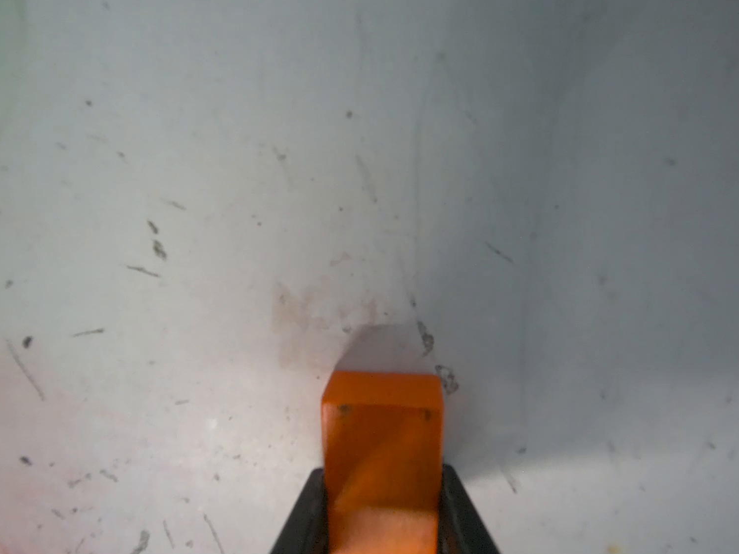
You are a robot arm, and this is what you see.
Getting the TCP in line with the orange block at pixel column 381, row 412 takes 1 mm right and 32 mm up.
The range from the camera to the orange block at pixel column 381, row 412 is 74 mm.
